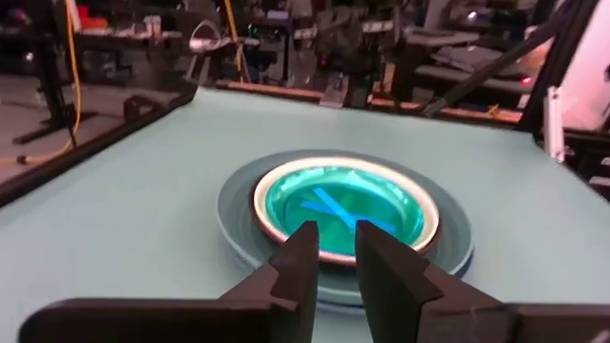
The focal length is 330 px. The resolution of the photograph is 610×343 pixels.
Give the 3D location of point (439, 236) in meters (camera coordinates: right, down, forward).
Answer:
(0.125, 0.060, 0.303)

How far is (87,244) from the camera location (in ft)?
0.999

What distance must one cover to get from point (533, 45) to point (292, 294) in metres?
0.763

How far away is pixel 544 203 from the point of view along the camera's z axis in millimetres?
439

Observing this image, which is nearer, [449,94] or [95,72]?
[449,94]

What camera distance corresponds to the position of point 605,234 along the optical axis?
1.268ft

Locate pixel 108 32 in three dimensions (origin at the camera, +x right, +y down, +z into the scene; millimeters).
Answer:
(-1190, -840, 1977)

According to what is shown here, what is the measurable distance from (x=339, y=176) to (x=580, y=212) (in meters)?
0.326

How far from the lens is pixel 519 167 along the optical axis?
0.536m

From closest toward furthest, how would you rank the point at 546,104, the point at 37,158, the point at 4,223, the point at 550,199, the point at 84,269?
the point at 84,269, the point at 4,223, the point at 550,199, the point at 546,104, the point at 37,158

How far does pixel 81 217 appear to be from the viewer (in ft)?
1.112

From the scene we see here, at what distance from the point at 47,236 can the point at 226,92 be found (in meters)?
0.538

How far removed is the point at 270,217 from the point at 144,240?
0.127 metres

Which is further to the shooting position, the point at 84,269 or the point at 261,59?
the point at 261,59

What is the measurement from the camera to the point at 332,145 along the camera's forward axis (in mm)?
554

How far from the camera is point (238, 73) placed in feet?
8.032

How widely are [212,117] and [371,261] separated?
23.07 inches

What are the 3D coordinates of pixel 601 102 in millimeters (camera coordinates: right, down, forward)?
(2508, -582, 2757)

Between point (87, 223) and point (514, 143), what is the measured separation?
711mm

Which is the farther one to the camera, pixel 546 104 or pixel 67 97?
pixel 67 97

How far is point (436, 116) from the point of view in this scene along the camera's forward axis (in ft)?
2.386

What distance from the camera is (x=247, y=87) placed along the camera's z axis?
82.3 centimetres

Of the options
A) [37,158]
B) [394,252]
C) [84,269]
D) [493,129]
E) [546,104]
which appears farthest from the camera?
[37,158]
